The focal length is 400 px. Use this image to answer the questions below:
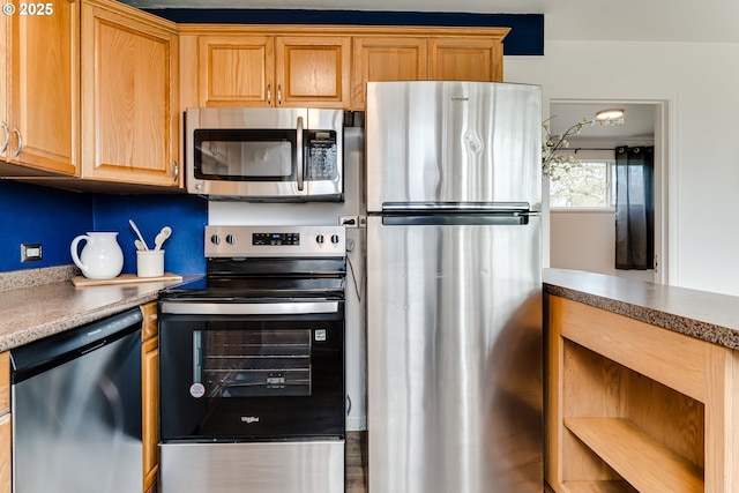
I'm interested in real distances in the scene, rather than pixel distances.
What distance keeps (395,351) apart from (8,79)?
160 centimetres

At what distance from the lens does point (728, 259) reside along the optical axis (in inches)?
104

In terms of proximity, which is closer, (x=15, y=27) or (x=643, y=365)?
(x=643, y=365)

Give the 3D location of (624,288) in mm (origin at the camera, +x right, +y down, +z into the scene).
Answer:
(852, 139, 1334)

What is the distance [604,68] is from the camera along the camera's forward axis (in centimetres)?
255

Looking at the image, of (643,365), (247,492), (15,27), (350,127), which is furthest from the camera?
(350,127)

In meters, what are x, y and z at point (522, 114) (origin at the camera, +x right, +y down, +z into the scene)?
(0.61, -0.53, 1.60)

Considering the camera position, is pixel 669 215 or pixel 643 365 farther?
pixel 669 215

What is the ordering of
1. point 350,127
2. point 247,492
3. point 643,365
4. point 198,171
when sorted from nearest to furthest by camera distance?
1. point 643,365
2. point 247,492
3. point 198,171
4. point 350,127

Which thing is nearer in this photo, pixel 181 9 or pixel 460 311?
pixel 460 311

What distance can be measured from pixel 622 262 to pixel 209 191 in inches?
204

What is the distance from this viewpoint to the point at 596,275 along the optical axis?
1.74 meters

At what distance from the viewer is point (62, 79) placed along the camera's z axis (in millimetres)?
1555

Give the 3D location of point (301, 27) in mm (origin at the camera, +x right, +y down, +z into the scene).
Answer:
(-336, -1091, 1982)

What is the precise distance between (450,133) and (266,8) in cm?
148

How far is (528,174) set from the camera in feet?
5.25

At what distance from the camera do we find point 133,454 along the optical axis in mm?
1435

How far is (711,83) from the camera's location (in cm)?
263

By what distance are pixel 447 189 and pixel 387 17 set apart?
1.36 metres

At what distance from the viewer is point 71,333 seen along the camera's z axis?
1120 millimetres

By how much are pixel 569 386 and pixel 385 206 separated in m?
0.97

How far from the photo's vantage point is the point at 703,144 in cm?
265

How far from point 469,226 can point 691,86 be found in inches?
87.7
